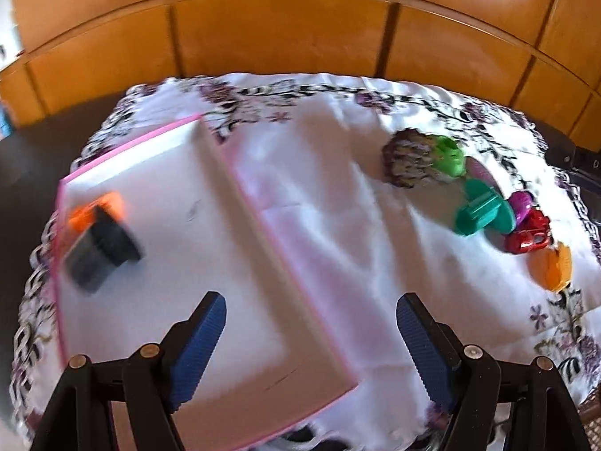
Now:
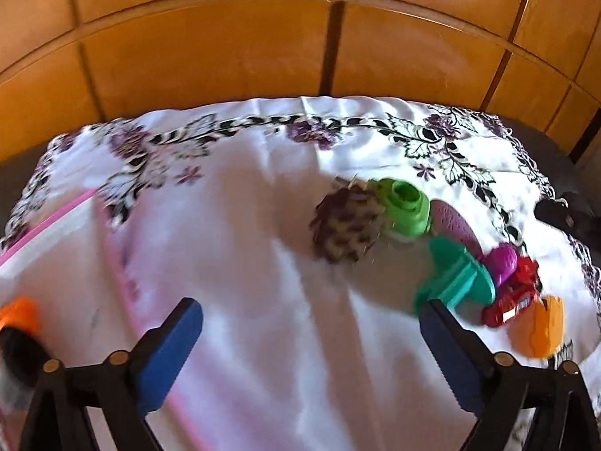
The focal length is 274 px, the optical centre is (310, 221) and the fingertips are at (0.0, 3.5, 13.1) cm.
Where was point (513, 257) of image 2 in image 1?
[529, 202]
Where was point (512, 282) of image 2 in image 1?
[528, 224]
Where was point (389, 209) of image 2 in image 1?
[437, 152]
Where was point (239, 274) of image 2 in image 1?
[326, 183]
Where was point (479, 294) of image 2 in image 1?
[502, 225]
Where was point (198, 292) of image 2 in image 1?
[293, 192]
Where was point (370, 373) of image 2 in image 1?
[425, 263]
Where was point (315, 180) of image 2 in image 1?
[378, 132]
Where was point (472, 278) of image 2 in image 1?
[497, 207]
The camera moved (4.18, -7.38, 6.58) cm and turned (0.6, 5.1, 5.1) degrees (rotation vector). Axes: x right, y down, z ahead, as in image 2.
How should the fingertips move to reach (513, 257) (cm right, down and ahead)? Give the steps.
Same point in image 1: (529, 202)
Lens distortion: too large to triangulate
Depth ≈ 19.1 cm
Right of the camera ≈ 17.8 cm
Down from the camera ≈ 3.1 cm
From the fingertips = (right, down, depth) - fingertips = (17.8, 3.1, 19.1) - (0.0, 3.5, 13.1) = (17.8, -0.4, 6.0) cm
Between the fingers? no
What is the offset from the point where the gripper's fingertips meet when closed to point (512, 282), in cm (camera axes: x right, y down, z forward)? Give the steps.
Same point in image 1: (528, 224)
Lens distortion: too large to triangulate
Depth ≈ 20.5 cm
Right of the camera ≈ 19.3 cm
Down from the camera ≈ 5.8 cm
From the fingertips = (right, down, depth) - fingertips = (19.3, 5.8, 20.5) - (0.0, 3.5, 13.1) = (19.3, 2.3, 7.4) cm
Between the fingers? no
